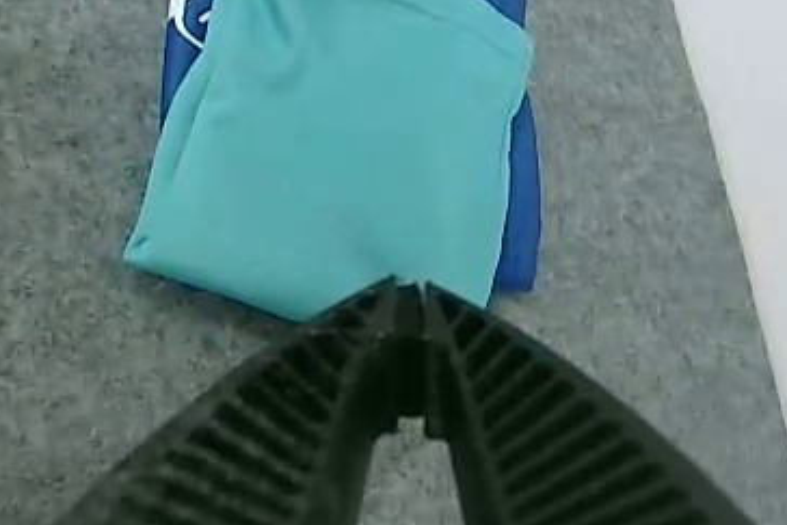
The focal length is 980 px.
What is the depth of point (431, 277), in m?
0.392
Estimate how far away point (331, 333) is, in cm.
12.1
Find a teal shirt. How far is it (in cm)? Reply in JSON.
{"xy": [340, 139], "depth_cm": 38.1}
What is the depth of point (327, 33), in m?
0.387
